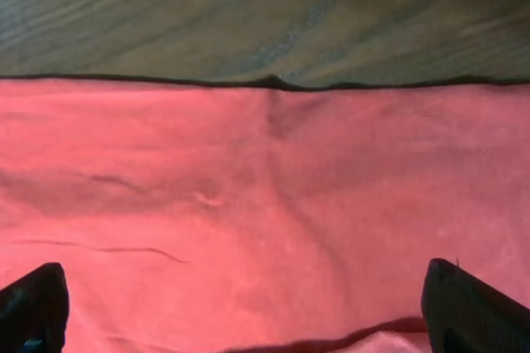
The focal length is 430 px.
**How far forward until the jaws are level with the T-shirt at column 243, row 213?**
12.8 cm along the approach axis.

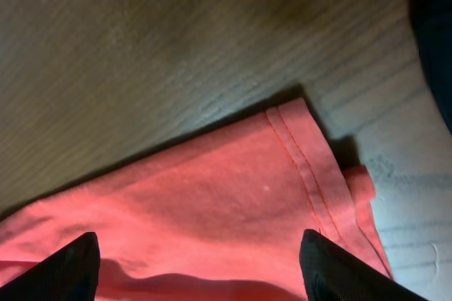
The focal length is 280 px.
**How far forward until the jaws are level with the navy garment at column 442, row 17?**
4.5 cm along the approach axis.

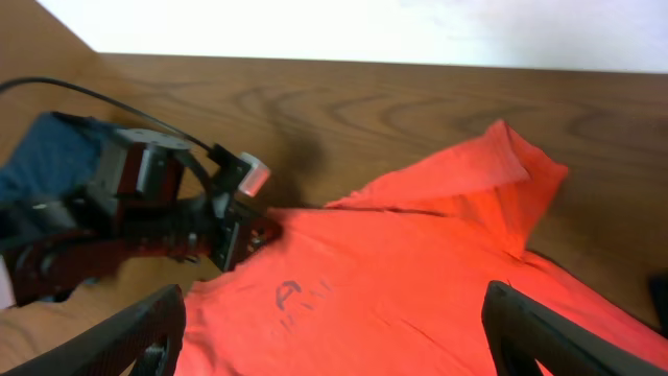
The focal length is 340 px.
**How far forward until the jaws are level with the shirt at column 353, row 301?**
24.5 cm along the approach axis.

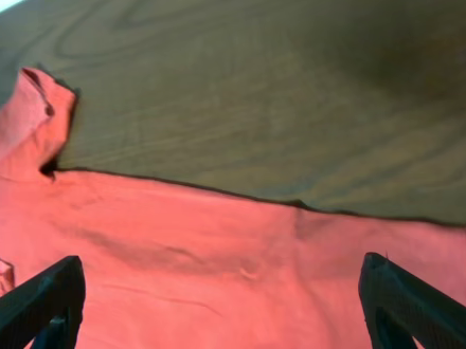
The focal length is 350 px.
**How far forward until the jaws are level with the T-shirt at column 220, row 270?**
16.6 cm along the approach axis.

